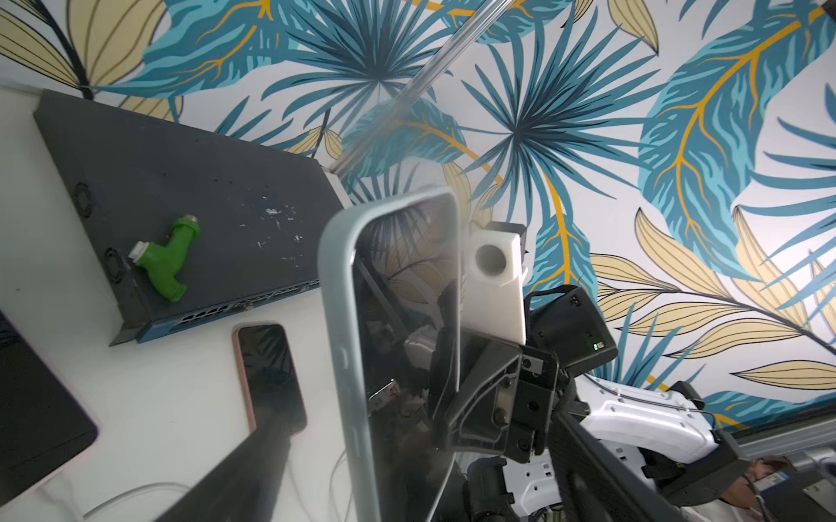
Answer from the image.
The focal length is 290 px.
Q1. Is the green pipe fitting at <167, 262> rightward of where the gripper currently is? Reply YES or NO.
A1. NO.

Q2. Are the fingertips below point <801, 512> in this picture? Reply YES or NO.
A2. NO.

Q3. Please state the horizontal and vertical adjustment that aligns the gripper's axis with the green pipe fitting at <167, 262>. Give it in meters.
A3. 0.270 m left, then 0.057 m down.

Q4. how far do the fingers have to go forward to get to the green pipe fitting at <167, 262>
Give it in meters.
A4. ~0.219 m.

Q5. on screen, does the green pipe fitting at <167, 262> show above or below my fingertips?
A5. Above.

